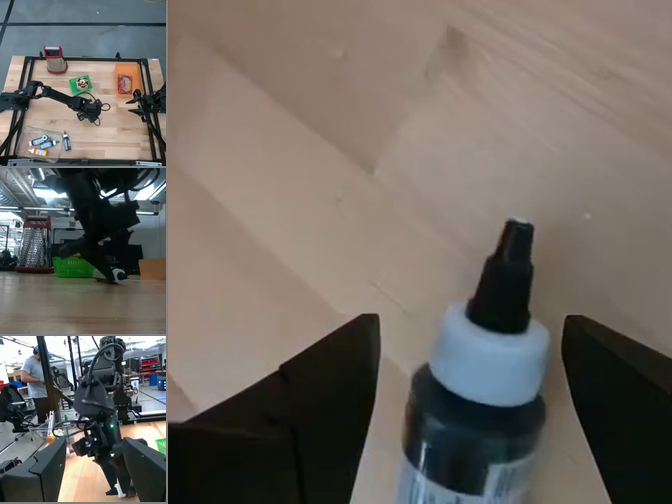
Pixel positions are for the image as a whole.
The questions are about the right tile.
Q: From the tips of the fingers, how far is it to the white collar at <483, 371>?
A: 10 mm
